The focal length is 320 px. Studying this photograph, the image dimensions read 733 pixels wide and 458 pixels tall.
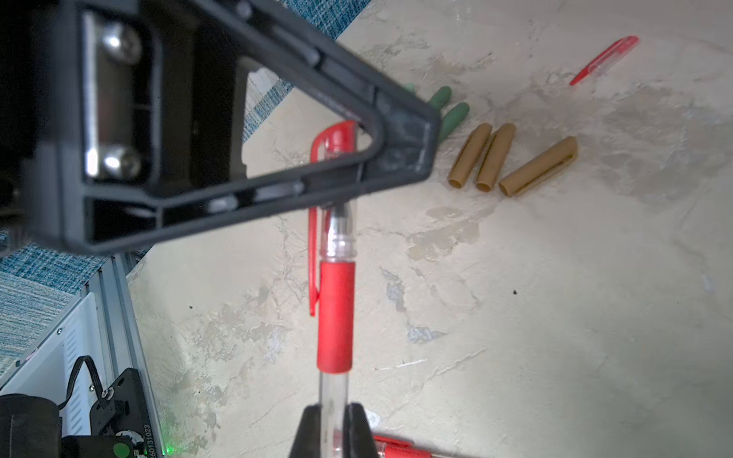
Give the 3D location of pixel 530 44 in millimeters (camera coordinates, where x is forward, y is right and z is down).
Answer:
(327, 151, -161)

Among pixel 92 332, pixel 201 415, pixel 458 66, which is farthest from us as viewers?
pixel 92 332

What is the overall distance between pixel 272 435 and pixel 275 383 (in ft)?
0.12

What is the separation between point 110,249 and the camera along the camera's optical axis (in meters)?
0.07

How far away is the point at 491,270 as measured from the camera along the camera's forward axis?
0.24m

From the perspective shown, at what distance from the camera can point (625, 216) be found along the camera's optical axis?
22.8 centimetres

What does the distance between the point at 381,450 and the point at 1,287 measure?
22.05 inches

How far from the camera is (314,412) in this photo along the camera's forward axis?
0.278 feet

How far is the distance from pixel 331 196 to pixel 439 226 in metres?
0.21

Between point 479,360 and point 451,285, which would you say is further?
point 451,285

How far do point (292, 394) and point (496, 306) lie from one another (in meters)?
0.17

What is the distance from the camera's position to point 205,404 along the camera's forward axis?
0.28 metres

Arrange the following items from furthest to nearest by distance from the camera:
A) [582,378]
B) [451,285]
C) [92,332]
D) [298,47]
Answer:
[92,332] → [451,285] → [582,378] → [298,47]

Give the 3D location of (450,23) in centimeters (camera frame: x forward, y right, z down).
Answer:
(38.7, 9.2, -21.7)

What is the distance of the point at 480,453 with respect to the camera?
19.6 centimetres

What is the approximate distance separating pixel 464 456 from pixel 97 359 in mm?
447

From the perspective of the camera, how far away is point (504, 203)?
26.4 cm

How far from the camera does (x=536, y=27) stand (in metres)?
0.33

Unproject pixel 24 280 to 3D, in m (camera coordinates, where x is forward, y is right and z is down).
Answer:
(0.408, -0.498, 0.070)

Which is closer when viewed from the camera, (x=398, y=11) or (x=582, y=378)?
(x=582, y=378)

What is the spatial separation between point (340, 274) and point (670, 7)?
36.1cm

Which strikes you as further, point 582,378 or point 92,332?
point 92,332

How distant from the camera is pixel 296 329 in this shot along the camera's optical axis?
0.928 ft
